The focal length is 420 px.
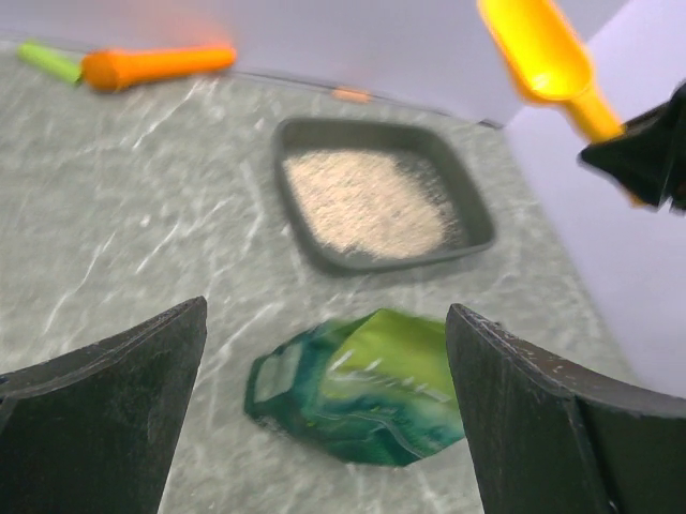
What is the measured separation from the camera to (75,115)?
52.3cm

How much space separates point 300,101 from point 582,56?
1.589ft

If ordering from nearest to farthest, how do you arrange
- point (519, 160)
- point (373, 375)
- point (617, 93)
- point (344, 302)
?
1. point (373, 375)
2. point (344, 302)
3. point (617, 93)
4. point (519, 160)

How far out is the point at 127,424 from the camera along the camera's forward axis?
3.74 inches

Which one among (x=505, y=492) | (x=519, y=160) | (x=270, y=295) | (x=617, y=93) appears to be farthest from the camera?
(x=519, y=160)

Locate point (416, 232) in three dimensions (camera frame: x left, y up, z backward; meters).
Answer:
(-0.121, 0.043, -0.680)

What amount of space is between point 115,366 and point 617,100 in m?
0.970

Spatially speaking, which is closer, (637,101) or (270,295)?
(270,295)

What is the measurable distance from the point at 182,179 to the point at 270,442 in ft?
1.123

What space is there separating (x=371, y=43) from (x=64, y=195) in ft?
1.828

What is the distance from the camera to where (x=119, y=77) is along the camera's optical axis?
1.773ft

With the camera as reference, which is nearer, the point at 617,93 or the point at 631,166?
the point at 631,166

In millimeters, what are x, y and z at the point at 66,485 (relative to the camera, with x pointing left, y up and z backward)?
(50, -41, -76)

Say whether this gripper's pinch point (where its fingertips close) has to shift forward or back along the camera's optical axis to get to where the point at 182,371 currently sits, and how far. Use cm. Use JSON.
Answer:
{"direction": "back", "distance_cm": 2.2}

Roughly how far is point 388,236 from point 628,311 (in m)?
0.514

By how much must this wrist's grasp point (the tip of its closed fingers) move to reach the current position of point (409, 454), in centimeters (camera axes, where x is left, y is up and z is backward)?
(-6.8, -16.1, -23.2)

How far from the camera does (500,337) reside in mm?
107

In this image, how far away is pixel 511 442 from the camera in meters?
0.090

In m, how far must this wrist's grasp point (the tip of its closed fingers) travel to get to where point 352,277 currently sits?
0.435

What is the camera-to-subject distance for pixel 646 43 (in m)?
0.749

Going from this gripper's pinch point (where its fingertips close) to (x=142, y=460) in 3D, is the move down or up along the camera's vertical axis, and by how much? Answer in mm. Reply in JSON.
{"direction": "down", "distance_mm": 32}

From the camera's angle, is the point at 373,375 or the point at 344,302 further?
the point at 344,302

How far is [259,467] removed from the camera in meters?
0.417

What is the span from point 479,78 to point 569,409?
937mm

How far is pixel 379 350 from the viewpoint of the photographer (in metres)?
0.287

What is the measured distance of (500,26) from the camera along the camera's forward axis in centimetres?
34.3

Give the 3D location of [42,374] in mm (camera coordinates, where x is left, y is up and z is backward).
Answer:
(59, -22, -81)
